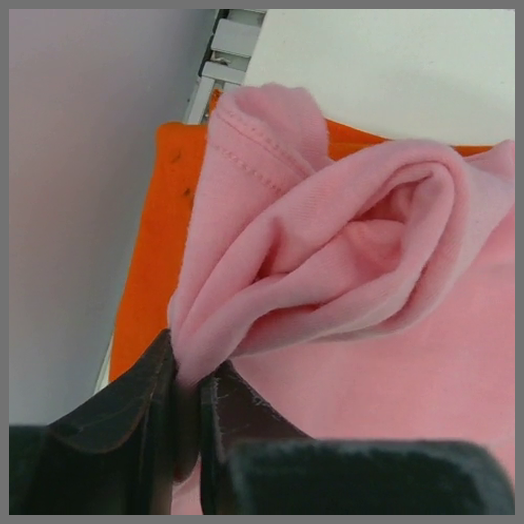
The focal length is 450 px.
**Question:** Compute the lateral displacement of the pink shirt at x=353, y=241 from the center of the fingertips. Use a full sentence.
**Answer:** The lateral move that lines the hand up with the pink shirt at x=353, y=241 is 0.043 meters to the right.

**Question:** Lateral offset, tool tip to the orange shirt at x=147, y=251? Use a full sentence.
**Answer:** The left/right displacement of the orange shirt at x=147, y=251 relative to the tool tip is 0.033 meters to the left.

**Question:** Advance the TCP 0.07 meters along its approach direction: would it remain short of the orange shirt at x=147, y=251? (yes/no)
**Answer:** yes

